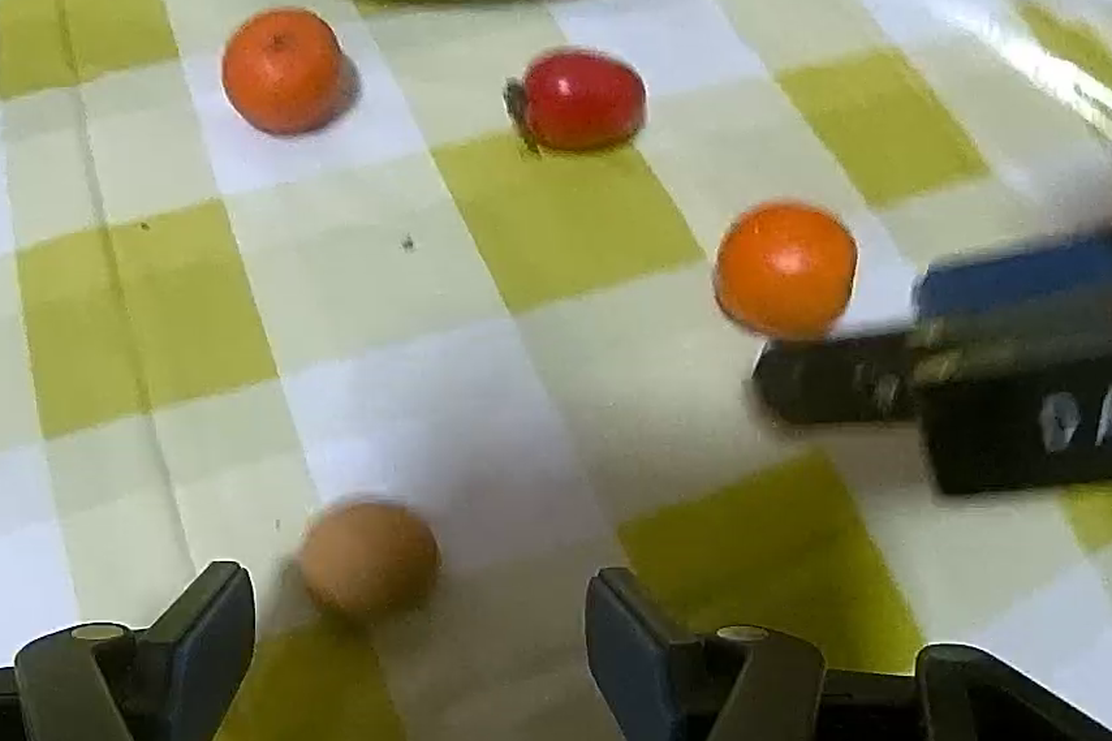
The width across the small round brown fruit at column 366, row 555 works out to three centimetres.
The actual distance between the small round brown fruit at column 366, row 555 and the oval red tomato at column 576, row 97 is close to thirteen centimetres.
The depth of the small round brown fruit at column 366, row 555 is nineteen centimetres.
